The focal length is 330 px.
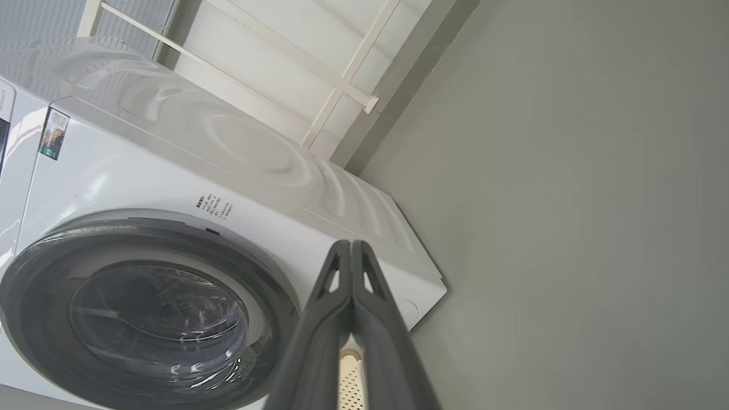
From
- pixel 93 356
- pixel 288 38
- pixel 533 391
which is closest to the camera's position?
pixel 533 391

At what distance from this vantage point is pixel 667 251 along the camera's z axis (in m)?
0.39

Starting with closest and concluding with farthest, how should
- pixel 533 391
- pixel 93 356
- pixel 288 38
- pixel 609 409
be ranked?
1. pixel 609 409
2. pixel 533 391
3. pixel 93 356
4. pixel 288 38

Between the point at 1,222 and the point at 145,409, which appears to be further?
the point at 145,409

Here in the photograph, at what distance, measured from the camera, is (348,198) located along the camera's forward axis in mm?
706

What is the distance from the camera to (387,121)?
123.9 cm

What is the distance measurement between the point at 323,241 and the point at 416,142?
62.0 cm

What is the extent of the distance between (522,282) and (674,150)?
0.26 metres

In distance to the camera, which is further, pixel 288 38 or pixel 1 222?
pixel 288 38

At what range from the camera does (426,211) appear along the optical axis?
83.5cm

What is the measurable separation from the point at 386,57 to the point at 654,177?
105.8 cm

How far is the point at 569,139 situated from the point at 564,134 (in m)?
0.02

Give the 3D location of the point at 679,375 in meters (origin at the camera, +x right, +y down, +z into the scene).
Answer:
(0.315, 0.170, 0.336)

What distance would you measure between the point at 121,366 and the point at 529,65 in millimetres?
1028

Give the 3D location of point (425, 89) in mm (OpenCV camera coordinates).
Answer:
(216, -411, 1172)

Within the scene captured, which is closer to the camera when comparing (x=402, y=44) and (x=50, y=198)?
(x=50, y=198)

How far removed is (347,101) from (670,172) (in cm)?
106.3

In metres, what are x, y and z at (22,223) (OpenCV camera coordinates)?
(-0.476, 0.027, 0.409)

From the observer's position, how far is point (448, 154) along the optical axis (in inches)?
33.81

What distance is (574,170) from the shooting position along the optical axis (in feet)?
1.76

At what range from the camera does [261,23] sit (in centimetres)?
102.8

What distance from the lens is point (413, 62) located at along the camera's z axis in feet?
3.81

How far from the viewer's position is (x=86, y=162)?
386 millimetres
